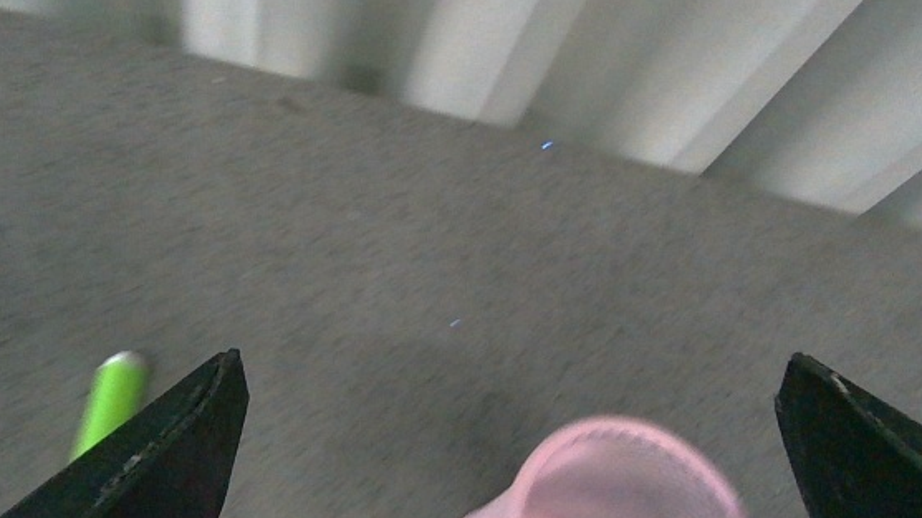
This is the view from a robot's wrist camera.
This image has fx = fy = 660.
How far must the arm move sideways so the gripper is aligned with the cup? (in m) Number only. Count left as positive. -0.053
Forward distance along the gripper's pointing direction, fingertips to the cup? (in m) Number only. 0.084
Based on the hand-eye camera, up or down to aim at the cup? down
